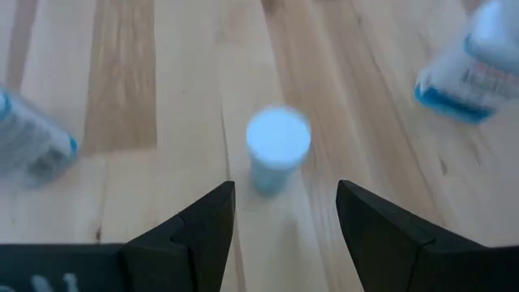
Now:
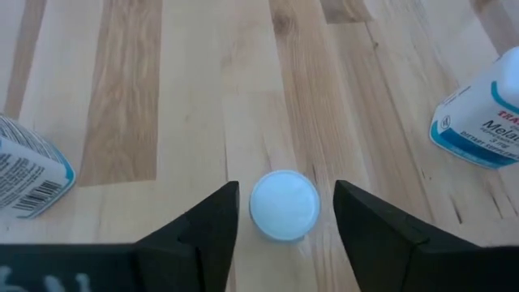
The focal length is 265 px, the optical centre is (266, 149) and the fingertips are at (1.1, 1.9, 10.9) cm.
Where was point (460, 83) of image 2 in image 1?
[439, 50]
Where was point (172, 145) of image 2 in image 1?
[171, 116]
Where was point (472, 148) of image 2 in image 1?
[452, 103]
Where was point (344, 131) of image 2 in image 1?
[334, 98]
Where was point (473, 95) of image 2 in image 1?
[449, 52]
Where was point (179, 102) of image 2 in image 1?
[176, 77]
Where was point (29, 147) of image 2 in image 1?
[34, 113]
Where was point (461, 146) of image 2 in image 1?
[442, 102]
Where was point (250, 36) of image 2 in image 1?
[241, 12]
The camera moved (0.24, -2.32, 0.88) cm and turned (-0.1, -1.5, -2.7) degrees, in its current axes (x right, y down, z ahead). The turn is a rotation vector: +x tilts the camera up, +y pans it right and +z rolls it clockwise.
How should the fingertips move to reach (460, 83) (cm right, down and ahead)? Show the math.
Same point in image 1: (439, 50)
Lens distortion: small
With the camera's turn undone = (439, 50) rotated by (0.1, 1.5, 2.7) degrees = (454, 56)
Shift in y = 56 - 83 = -27 px
Pixels from centre = 56 - 149 = -93 px
Depth = (focal length × move down - pixels from centre × move ahead) / shift = (265 × (-2.32) - (-93) × 0.88) / (-27) = (-614.8 - (-81.84)) / (-27) = -532.96 / (-27) = 19.7 cm
Right of the camera ≈ 14.6 cm
Down from the camera ≈ -5.0 cm
From the fingertips = (right, down, depth) - fingertips = (14.6, -5.0, 19.7) - (1.1, 1.9, 10.9) = (13.5, -6.9, 8.8) cm
Between the fingers? no
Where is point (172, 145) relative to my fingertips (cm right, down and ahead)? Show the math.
Same point in image 1: (171, 116)
Lens distortion: small
With the camera's turn undone = (171, 116) rotated by (0.1, 1.5, 2.7) degrees = (180, 112)
Shift in y = 112 - 145 = -33 px
Pixels from centre = 112 - 149 = -37 px
Depth = (focal length × move down - pixels from centre × move ahead) / shift = (265 × (-2.32) - (-37) × 0.88) / (-33) = (-614.8 - (-32.56)) / (-33) = -582.24 / (-33) = 17.6 cm
Right of the camera = (x - centre x) × depth / focal length = (172 - 266) × 17.6 / 265 = -6.2 cm
Down from the camera = (y - centre y) × depth / focal length = (145 - 149) × 17.6 / 265 = -0.3 cm
From the fingertips = (right, down, depth) - fingertips = (-6.2, -0.3, 17.6) - (1.1, 1.9, 10.9) = (-7.3, -2.2, 6.7) cm
Between the fingers? no
